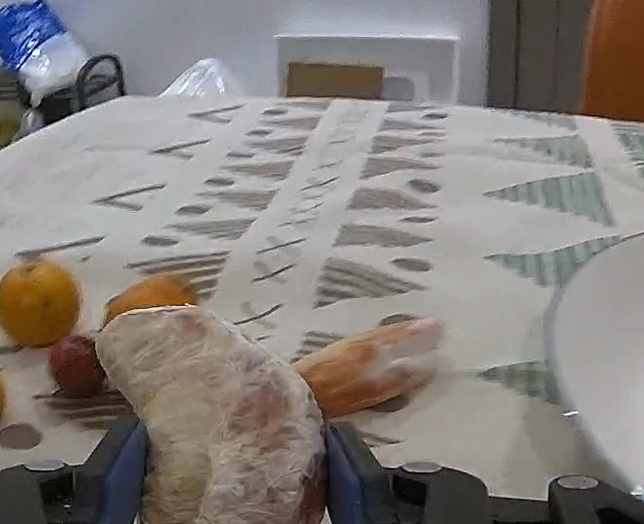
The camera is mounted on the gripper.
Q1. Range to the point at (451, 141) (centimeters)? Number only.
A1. 48.8

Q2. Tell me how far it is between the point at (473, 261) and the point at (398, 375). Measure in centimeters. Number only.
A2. 10.6

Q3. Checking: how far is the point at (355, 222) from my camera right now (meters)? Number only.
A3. 0.384

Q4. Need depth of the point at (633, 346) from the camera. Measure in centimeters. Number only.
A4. 25.8

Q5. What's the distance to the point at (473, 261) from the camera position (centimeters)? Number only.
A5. 34.7

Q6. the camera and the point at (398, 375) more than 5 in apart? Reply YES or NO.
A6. YES

